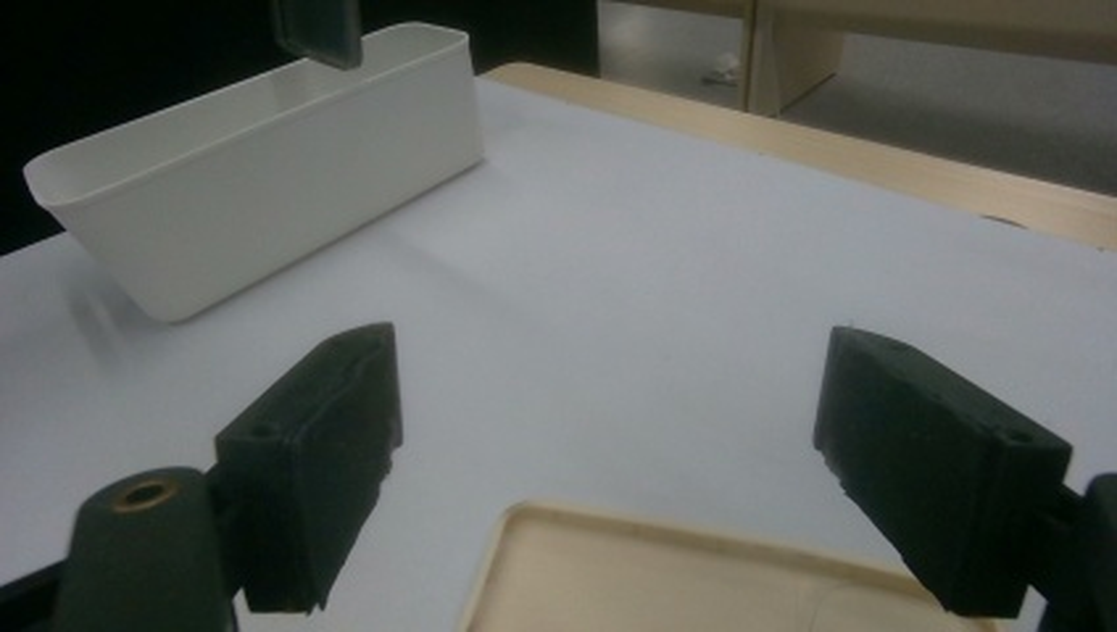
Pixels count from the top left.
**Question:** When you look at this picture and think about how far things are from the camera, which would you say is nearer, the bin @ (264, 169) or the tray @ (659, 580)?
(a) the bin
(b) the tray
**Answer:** (b) the tray

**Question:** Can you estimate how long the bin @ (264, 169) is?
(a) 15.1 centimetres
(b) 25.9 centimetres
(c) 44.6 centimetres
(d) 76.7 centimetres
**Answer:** (b) 25.9 centimetres

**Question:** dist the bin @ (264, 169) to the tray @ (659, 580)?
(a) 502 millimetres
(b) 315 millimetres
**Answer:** (b) 315 millimetres

